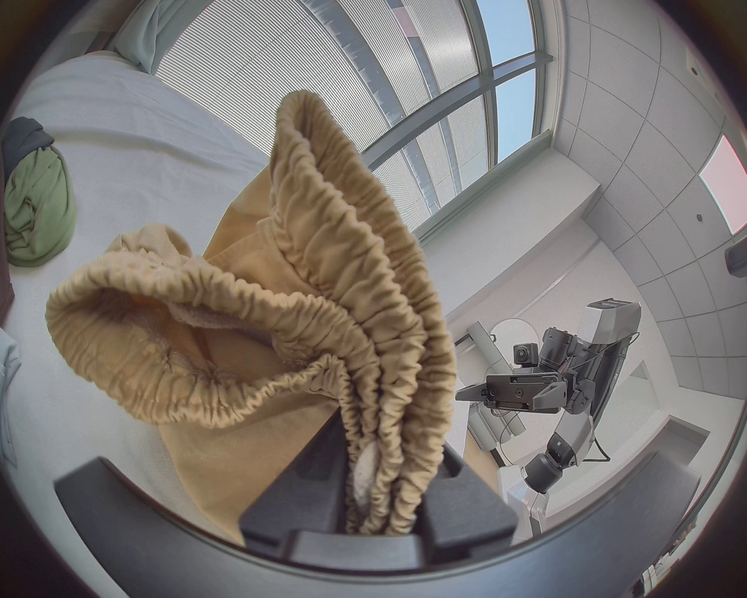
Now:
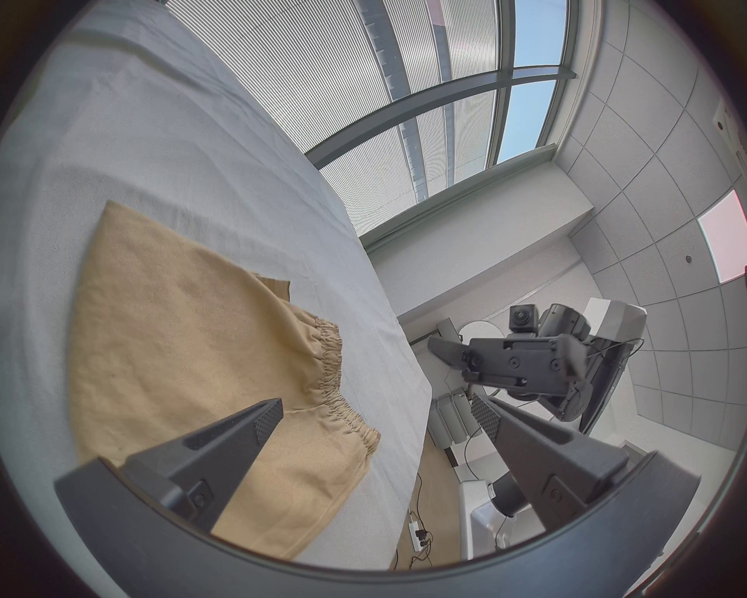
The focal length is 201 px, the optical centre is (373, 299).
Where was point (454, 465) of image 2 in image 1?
[502, 465]
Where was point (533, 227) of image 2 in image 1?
[546, 218]
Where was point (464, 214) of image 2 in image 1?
[477, 217]
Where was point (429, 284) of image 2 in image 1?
[455, 291]
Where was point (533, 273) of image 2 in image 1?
[555, 261]
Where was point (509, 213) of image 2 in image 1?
[520, 208]
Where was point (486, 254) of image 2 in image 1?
[505, 252]
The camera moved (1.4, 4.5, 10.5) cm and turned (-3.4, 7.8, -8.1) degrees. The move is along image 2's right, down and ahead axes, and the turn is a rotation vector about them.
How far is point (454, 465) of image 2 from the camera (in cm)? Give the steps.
Same point in image 1: (502, 465)
Lens distortion: too large to triangulate
Estimated depth ~ 211.2 cm
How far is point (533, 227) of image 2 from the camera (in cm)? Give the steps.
Same point in image 1: (546, 218)
Lens distortion: too large to triangulate
Estimated depth ~ 168.1 cm
